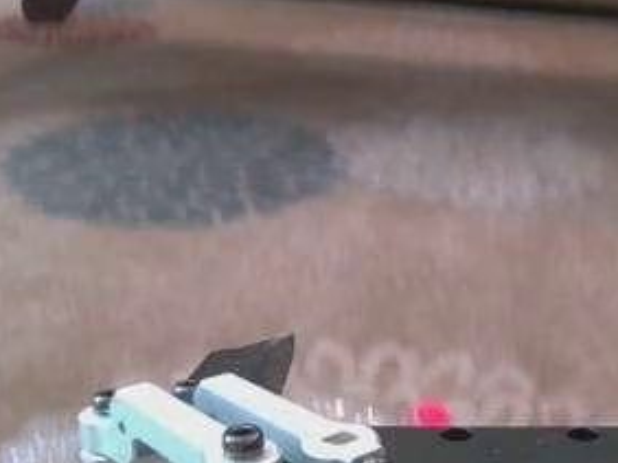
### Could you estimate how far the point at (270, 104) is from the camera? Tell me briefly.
It's 47.1 in away.

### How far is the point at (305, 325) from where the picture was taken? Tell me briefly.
26.3 in.

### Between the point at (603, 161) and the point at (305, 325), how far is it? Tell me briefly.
20.3 in

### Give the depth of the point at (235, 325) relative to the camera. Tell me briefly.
Approximately 26.3 in.

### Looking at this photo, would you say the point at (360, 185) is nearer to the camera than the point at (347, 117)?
yes

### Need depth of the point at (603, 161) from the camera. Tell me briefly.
I'd say 39.6 in.

